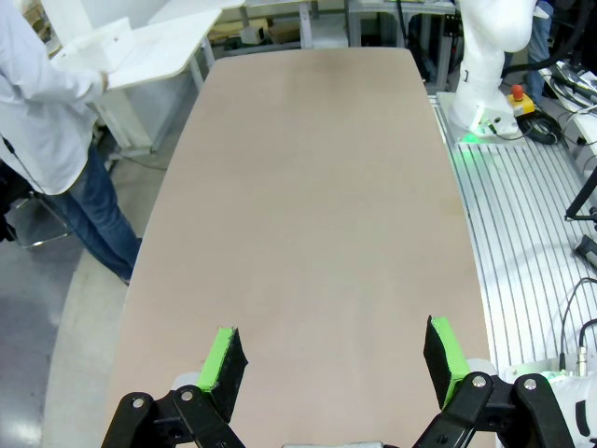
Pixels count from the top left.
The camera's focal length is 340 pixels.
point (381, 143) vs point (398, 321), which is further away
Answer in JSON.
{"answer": "point (381, 143)"}
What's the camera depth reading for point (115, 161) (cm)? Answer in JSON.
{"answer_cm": 216.4}
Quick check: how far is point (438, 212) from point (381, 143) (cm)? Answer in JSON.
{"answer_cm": 19.9}
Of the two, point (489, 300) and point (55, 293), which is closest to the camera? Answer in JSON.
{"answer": "point (489, 300)"}
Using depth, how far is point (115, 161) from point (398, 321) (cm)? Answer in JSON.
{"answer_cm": 232.9}
